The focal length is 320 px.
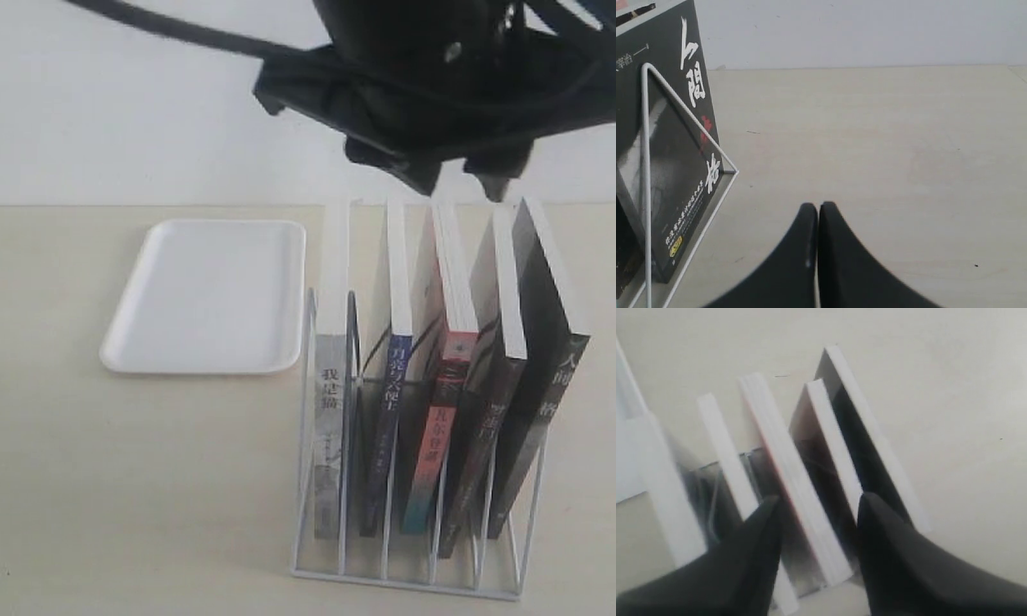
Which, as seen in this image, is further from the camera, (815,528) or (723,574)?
(815,528)

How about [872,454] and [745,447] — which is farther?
[745,447]

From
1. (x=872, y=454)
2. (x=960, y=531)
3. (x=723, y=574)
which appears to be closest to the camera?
(x=723, y=574)

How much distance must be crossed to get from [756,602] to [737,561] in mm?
14

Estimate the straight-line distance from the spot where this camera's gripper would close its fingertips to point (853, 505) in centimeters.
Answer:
7.8

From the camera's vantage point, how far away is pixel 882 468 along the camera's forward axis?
208 mm

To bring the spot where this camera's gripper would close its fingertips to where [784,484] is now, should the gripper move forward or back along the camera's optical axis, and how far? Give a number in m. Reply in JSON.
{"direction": "forward", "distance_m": 0.074}

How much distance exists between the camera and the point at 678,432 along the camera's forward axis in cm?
40.5

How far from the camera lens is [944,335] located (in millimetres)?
487

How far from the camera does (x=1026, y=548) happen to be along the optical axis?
0.404m

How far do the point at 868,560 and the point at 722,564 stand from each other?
5.3 centimetres

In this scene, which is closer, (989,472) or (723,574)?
(723,574)

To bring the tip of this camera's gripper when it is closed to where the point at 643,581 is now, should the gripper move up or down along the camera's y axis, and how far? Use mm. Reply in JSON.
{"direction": "down", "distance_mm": 118}

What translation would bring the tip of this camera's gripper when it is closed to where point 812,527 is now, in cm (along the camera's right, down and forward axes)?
(-0.6, 1.6, 6.8)

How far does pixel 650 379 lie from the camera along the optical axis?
419 millimetres

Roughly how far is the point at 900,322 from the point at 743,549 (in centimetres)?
48.4

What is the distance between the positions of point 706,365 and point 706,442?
0.109 meters

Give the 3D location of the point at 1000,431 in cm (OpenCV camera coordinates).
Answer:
(25.4, -2.3, 44.9)

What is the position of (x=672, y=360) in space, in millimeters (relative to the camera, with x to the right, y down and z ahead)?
(-199, -118, 430)

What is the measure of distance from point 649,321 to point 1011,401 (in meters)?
0.525

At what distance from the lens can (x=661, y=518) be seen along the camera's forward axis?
18.1 centimetres

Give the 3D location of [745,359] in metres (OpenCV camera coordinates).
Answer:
(-0.104, -0.124, 0.442)

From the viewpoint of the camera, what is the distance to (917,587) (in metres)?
0.062

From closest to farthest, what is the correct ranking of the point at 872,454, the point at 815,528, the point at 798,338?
the point at 815,528 → the point at 872,454 → the point at 798,338

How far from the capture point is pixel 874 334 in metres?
0.475

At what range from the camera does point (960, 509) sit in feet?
1.349

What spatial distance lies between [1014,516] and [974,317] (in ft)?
1.005
